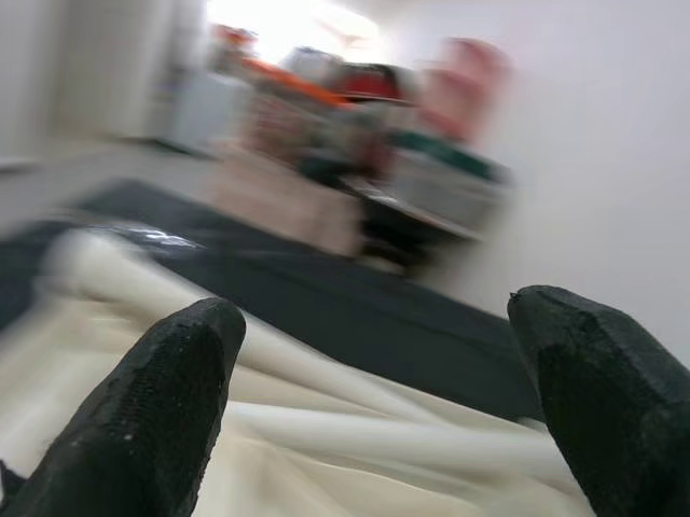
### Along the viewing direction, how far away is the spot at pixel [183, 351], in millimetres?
The camera is 73 mm from the spot at pixel [183, 351].

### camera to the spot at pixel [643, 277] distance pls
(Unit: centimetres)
About 74.8 cm.

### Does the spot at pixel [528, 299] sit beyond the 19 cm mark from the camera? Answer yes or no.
no

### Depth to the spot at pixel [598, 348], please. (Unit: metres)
Roughly 0.070 m from the viewpoint.

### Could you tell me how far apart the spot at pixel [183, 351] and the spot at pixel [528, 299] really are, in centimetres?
Around 7.1 cm, point to point.

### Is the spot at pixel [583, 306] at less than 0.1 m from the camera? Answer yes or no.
yes

